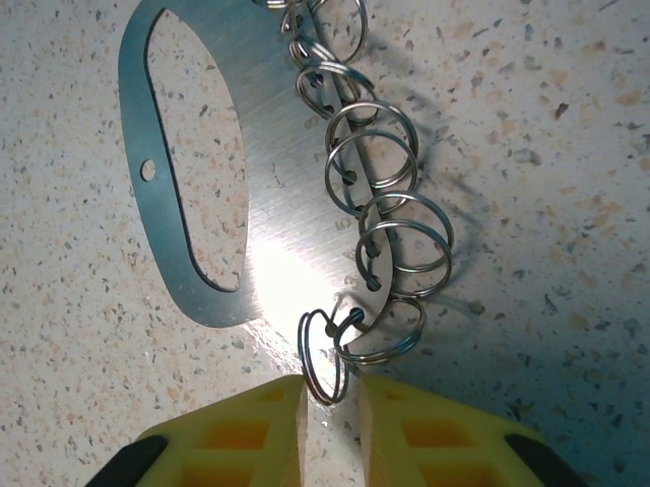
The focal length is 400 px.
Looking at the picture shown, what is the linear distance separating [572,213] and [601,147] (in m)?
0.015

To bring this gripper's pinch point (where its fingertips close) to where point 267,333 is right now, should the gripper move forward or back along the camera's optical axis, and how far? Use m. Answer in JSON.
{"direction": "forward", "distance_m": 0.024}

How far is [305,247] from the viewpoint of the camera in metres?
0.113

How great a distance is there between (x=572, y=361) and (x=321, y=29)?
0.107 m

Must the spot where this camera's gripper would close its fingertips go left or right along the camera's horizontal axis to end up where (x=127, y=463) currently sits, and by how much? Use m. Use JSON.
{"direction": "left", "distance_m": 0.030}

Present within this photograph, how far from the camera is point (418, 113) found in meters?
0.101

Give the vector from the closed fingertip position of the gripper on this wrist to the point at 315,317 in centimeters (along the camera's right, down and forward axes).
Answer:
(-0.4, -1.5, 1.8)

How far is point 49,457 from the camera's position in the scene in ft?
0.517

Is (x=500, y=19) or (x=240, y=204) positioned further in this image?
(x=240, y=204)

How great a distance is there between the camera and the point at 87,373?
0.150 metres

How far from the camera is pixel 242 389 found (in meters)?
0.120

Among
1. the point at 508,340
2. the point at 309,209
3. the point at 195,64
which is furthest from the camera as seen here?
the point at 195,64

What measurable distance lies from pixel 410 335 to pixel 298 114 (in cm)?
7.0

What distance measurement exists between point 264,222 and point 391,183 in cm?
4.0

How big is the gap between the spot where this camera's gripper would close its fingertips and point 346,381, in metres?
0.014

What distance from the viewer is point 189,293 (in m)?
0.131

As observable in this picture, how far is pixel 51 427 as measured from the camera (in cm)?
15.8

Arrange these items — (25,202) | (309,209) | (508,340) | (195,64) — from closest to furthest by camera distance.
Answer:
(508,340), (309,209), (195,64), (25,202)

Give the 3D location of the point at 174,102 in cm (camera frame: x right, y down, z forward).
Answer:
(-5.3, -5.0, 13.7)

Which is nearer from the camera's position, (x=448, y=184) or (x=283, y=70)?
(x=448, y=184)

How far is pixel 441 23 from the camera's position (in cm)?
10.0

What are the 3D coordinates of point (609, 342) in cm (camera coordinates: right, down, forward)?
(5.9, 2.0, 8.2)

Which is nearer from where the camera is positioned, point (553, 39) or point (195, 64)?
point (553, 39)

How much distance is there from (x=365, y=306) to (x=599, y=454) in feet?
0.194

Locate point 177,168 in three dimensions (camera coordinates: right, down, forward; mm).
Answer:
(-51, -27, 135)

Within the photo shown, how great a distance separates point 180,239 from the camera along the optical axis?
133 mm
